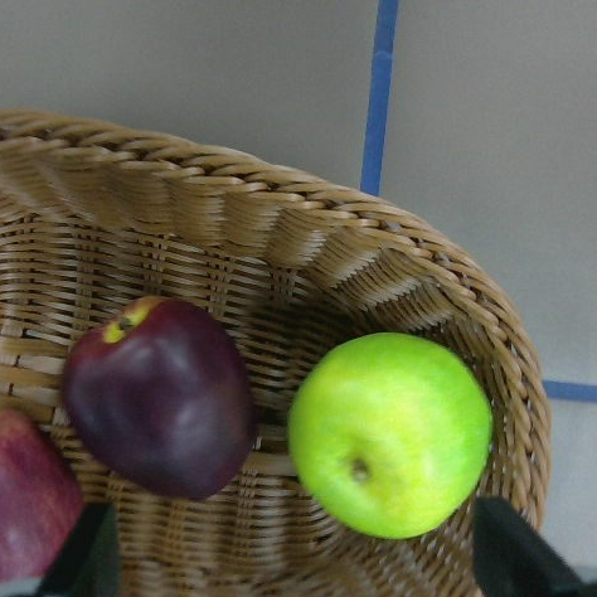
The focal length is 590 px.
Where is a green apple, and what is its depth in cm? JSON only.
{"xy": [359, 460], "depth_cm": 23.0}
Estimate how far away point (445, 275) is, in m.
0.241
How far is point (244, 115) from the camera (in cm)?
30.1
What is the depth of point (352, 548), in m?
0.302
